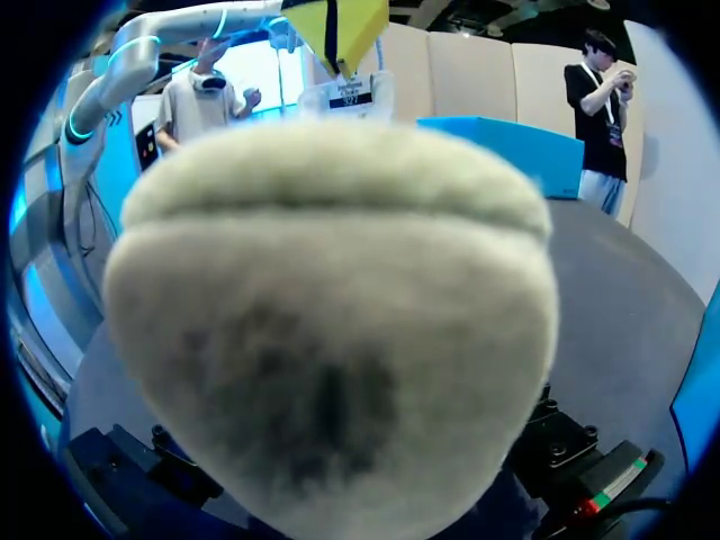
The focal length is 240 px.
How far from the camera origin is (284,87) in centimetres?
127.7

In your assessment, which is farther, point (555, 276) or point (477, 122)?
point (477, 122)

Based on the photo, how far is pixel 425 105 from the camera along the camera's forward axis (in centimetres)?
157.9

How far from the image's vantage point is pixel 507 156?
0.324m

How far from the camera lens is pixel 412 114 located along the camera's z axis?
5.185 ft

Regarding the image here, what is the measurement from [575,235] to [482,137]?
8.19 inches

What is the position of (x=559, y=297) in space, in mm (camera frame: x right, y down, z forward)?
(158, 18, 159)

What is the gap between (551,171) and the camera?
13.39 inches

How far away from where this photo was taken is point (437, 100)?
5.193ft

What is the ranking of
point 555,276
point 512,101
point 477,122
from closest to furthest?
point 555,276 → point 477,122 → point 512,101

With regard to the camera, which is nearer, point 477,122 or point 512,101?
point 477,122

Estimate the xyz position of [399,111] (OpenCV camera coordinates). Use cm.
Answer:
(18.6, -129.2, 153.0)

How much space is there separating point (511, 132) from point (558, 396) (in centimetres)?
39.2

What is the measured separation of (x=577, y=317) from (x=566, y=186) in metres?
0.403

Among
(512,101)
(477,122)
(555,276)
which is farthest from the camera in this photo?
(512,101)

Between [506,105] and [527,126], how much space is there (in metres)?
2.025

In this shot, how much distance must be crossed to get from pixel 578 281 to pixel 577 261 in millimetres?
45

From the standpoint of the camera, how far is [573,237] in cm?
23.9

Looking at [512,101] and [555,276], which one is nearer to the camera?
[555,276]

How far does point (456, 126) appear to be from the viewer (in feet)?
1.199

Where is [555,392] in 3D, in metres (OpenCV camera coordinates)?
(0.106, 0.068, 0.098)

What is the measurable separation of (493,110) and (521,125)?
6.422 feet

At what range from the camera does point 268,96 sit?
1.284 m
